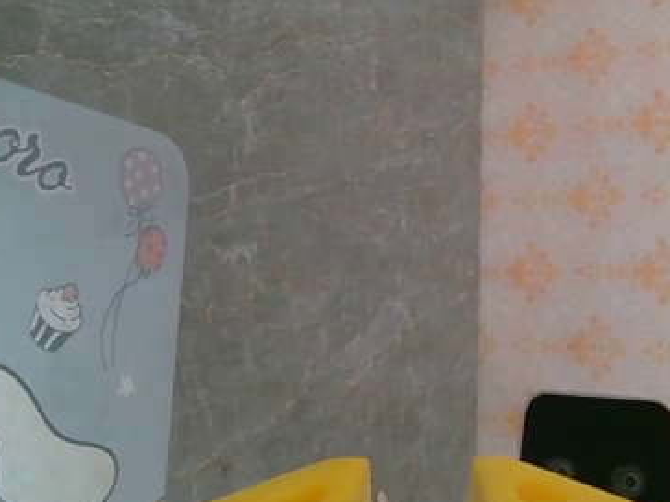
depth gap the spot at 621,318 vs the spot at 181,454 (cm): 32.6
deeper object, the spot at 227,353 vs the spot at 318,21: spot at 318,21
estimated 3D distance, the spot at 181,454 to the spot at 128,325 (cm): 14.4
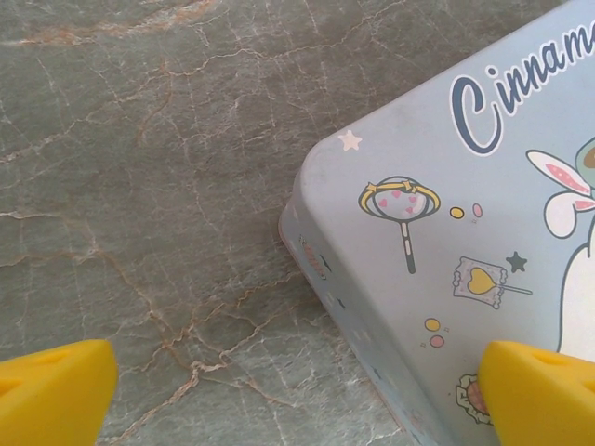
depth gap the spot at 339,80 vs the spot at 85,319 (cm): 3.6
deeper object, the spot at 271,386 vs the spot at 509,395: spot at 271,386
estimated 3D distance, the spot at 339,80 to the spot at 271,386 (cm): 14.9
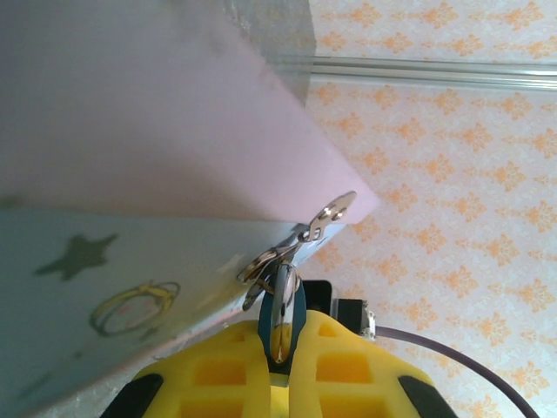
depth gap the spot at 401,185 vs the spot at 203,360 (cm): 61.7
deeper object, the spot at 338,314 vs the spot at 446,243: spot at 446,243
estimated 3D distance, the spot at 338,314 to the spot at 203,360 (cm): 17.4
